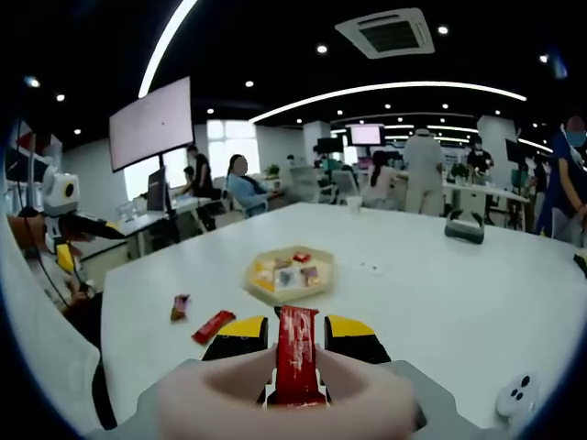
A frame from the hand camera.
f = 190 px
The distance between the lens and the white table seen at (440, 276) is 35.1 cm.
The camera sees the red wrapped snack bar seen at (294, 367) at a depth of 7.9 cm.
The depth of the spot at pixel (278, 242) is 65.1 cm.
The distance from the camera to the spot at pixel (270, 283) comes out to 38.9 cm.
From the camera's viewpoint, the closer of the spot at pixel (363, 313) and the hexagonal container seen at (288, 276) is the spot at pixel (363, 313).
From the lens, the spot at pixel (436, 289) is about 31.5 cm away.
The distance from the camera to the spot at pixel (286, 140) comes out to 598.5 cm.
